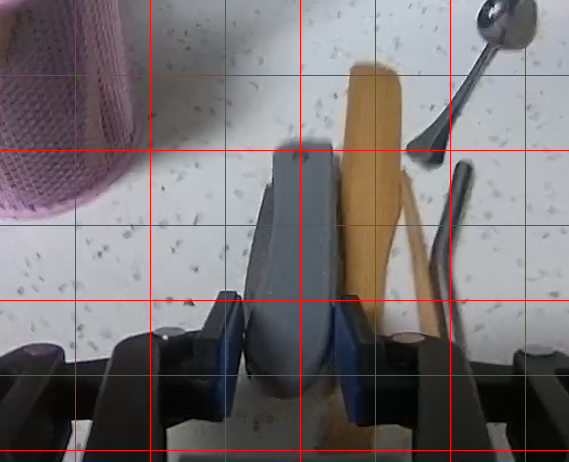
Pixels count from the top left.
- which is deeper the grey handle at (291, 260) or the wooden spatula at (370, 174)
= wooden spatula
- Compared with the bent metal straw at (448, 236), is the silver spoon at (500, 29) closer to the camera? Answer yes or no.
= No
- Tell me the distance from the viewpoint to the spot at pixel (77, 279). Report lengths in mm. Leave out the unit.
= 178
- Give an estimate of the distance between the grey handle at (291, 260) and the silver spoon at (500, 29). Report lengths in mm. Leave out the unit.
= 170
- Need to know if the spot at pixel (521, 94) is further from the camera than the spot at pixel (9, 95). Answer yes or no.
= Yes
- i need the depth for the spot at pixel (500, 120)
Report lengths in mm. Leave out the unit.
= 228
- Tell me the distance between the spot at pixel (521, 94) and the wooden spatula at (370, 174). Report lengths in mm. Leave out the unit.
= 87
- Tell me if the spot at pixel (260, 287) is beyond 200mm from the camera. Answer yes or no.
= No
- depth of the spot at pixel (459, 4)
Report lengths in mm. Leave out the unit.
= 270
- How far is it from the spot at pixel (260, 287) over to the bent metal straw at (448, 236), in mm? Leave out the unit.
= 77
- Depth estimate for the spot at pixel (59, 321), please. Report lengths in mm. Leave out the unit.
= 170
